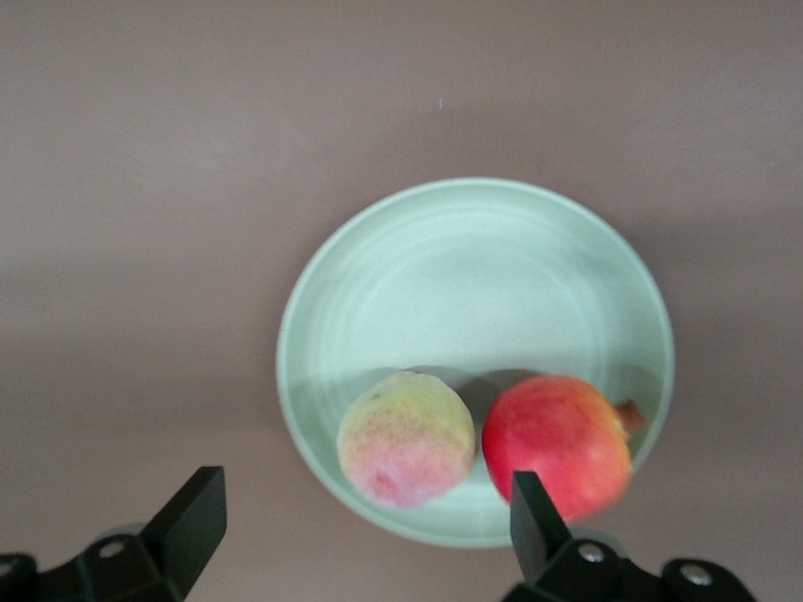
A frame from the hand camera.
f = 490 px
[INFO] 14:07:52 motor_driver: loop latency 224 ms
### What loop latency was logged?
The logged loop latency was 224 ms.

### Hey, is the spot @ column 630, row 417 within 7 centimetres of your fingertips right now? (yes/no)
no

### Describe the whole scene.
A round, pale green plate rests on a plain brownish surface, seen from above. On it are a yellow-green and pink fruit and a red fruit with a stubby end, like a pomegranate. Two black gripper fingers reach in from the bottom edge.

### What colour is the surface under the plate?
Brownish grey

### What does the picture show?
Two round fruits, one that looks like a pomegranate, sit on a plate between the black jaws of a gripper.

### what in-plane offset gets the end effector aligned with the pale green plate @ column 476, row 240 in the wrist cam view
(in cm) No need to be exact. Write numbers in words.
right by five centimetres, up by eight centimetres

